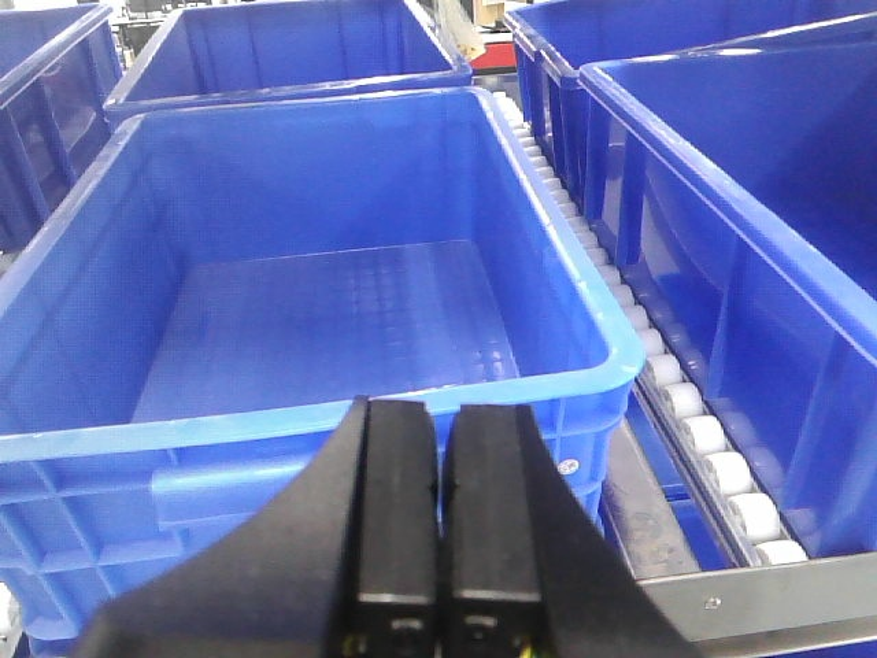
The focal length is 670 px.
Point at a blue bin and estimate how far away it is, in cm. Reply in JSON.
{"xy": [306, 48], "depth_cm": 105.6}
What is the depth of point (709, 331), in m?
0.48
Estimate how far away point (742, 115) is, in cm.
71.3
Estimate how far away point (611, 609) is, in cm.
7.4
